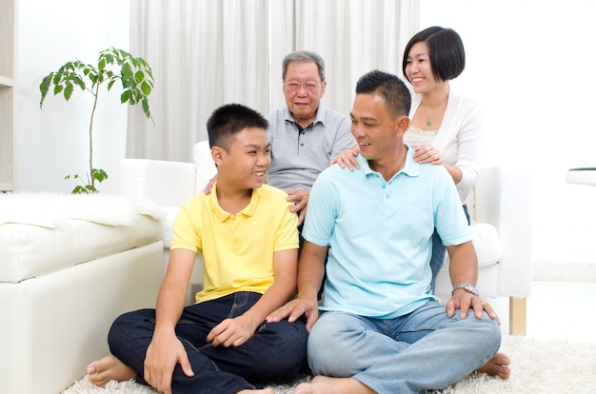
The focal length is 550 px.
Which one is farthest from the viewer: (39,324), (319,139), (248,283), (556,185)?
(556,185)

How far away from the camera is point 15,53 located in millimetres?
2482

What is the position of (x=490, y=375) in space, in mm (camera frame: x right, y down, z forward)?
(490, 454, 1404)

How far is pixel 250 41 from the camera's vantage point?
11.1ft

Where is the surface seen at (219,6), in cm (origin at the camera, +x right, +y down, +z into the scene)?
(-49, -118, 343)

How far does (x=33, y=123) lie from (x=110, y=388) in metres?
2.21

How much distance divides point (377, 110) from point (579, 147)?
91.8 inches

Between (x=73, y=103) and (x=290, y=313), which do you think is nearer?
(x=290, y=313)

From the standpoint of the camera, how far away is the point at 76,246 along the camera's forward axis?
51.5 inches

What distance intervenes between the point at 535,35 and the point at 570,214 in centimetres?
108

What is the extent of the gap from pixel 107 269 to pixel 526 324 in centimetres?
163

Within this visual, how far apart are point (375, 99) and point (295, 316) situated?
0.59m

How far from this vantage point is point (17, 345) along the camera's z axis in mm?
1124

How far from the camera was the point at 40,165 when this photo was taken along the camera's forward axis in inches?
123

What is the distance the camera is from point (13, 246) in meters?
1.12

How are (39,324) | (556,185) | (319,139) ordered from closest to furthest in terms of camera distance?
(39,324), (319,139), (556,185)

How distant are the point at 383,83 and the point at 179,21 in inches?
94.2

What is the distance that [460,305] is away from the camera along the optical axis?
1.33m

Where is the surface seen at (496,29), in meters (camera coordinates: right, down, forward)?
(1.20, -1.01, 3.34)

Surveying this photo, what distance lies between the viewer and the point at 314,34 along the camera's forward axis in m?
3.33

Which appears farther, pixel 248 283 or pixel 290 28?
pixel 290 28

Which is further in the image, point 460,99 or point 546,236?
point 546,236

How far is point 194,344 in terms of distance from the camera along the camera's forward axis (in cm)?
135
